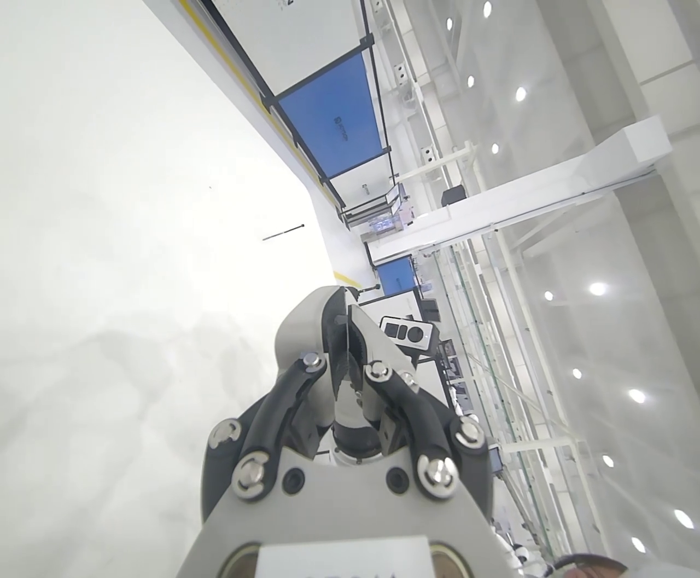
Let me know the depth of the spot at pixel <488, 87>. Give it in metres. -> Close to 3.62 meters.
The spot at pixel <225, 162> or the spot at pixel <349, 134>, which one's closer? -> Should be the spot at pixel <225, 162>.
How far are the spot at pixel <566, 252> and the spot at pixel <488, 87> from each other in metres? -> ~2.68 meters
